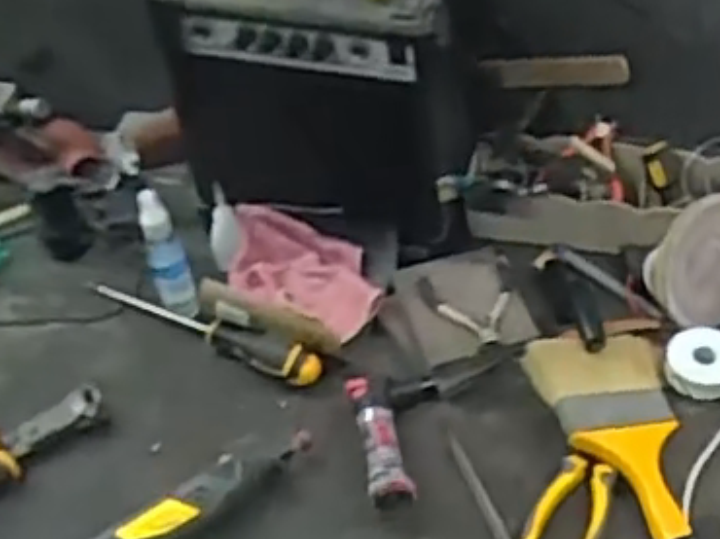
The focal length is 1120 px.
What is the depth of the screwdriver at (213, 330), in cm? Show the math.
Edges: (99, 285), (319, 383)
True size parallel to the image plane ≈ 20.9 cm
Size in the image = sqrt((319 - 99)^2 + (383 - 285)^2) = 241 px
Distance from the camera = focal length * true size / size in the image = 1120 * 20.9 / 241 = 97.1 cm
